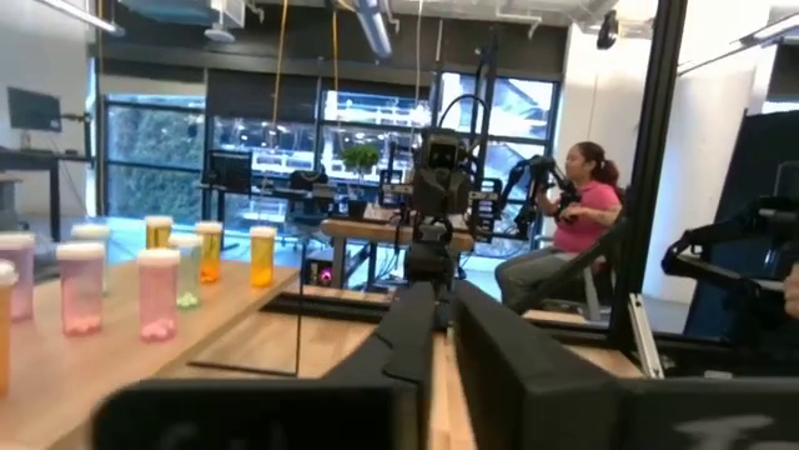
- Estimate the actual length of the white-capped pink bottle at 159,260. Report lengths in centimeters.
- approx. 6.4 cm
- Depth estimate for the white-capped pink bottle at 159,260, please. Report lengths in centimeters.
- approx. 27.8 cm
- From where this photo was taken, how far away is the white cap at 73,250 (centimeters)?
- approx. 27.8 cm
